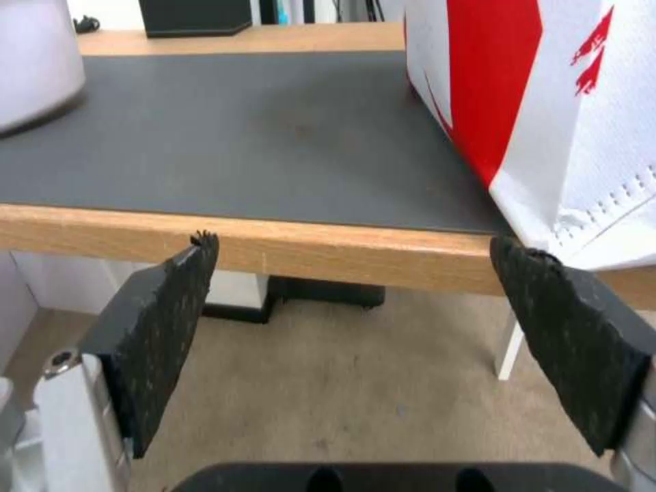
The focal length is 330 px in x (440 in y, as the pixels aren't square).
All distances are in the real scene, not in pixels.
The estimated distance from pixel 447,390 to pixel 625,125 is 97 cm.
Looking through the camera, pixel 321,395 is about 102 cm away.
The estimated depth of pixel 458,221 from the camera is 21 cm.
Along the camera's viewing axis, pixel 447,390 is 101 cm out.
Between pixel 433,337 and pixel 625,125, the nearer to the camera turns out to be pixel 625,125.
